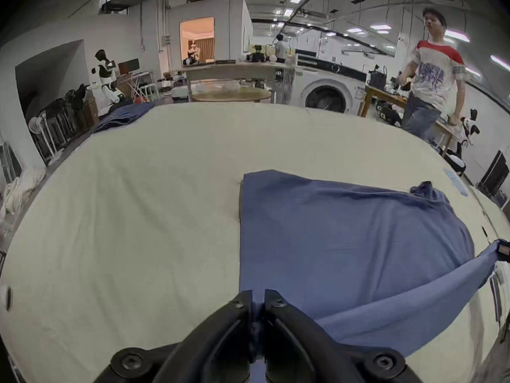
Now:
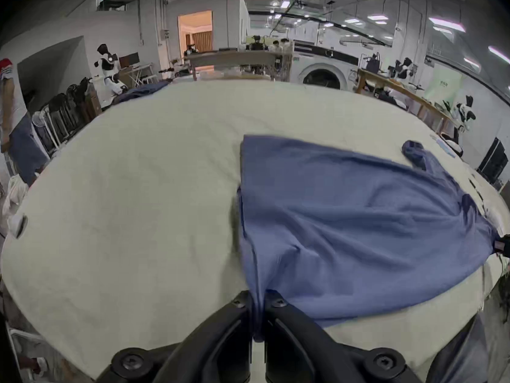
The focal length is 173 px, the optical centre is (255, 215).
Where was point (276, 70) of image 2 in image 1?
[277, 83]
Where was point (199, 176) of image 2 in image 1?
[162, 320]
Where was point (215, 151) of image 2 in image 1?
[180, 272]
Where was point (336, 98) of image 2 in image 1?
[347, 132]
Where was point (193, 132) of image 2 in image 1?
[157, 222]
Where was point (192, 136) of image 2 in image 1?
[155, 231]
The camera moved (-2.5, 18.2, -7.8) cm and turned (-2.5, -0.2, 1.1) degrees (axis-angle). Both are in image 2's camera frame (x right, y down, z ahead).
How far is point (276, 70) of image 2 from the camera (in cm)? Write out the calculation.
Match in image 1: (277, 83)
Lens distortion: too large to triangulate
Depth: about 128.8 cm
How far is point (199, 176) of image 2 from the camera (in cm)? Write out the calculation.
Match in image 1: (162, 320)
Lens distortion: too large to triangulate
Depth: about 25.0 cm
